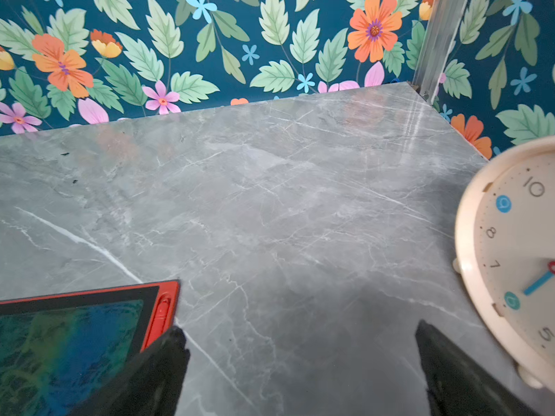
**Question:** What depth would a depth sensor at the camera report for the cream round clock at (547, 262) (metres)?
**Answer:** 0.140

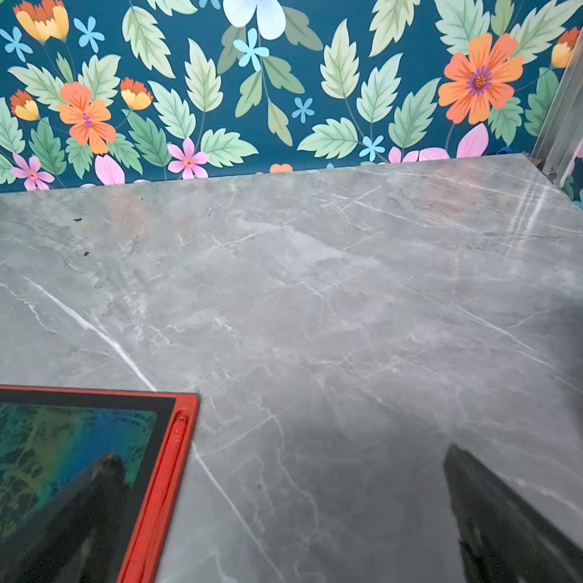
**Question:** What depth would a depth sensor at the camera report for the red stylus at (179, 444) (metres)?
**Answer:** 0.203

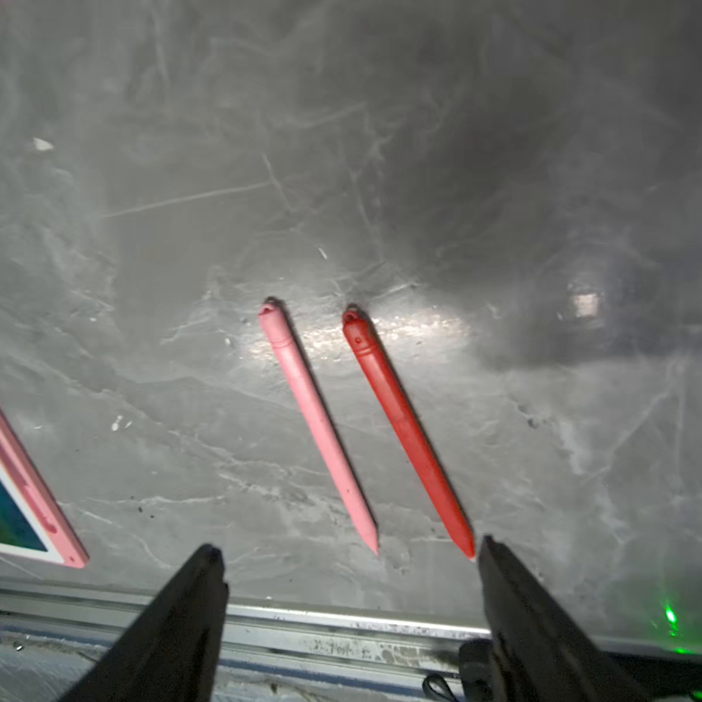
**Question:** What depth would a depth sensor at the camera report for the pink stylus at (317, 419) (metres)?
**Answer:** 0.155

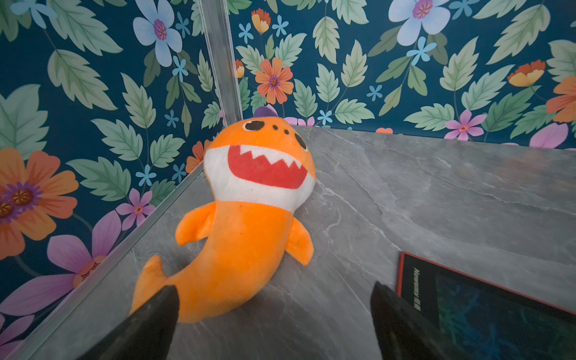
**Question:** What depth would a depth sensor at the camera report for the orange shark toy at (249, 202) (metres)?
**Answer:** 0.178

